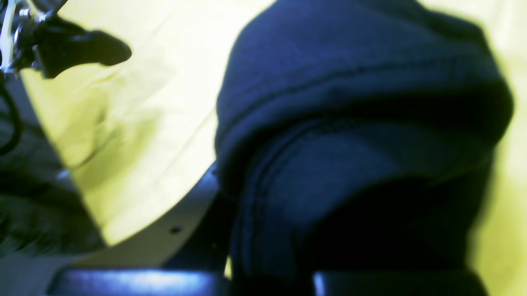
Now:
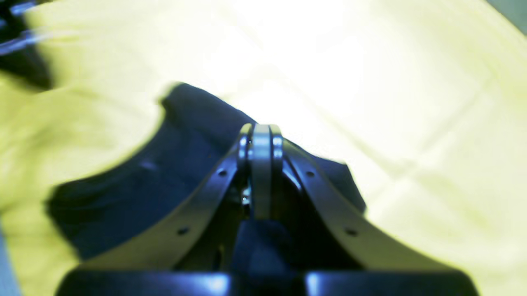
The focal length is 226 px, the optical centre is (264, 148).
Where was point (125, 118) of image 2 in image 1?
[176, 114]
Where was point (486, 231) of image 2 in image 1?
out of view
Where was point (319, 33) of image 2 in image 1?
out of view
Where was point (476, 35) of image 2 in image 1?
out of view
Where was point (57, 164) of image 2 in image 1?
[135, 169]
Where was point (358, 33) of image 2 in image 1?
out of view
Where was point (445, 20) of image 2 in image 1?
out of view
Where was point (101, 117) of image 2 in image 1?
[157, 121]
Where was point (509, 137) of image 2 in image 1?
out of view
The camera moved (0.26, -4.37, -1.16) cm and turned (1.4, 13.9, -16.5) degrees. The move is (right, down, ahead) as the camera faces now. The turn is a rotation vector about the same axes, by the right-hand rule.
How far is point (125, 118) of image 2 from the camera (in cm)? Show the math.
In image 1: (176, 114)
Lens distortion: small
With the camera's turn undone = (176, 114) rotated by (-1.4, -13.9, 16.5) degrees = (121, 80)
Parallax in y = 80 - 118 = -38 px
Pixels from centre = 80 - 148 = -68 px
Depth = (focal length * move down - pixels from centre * move ahead) / parallax = (226 * (-4.37) - (-68) * (-1.16)) / (-38) = (-987.62 - 78.88) / (-38) = -1066.5 / (-38) = 28.1 cm
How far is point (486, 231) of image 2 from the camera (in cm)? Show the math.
In image 1: out of view, so can't triangulate
Depth ≈ 24.9 cm
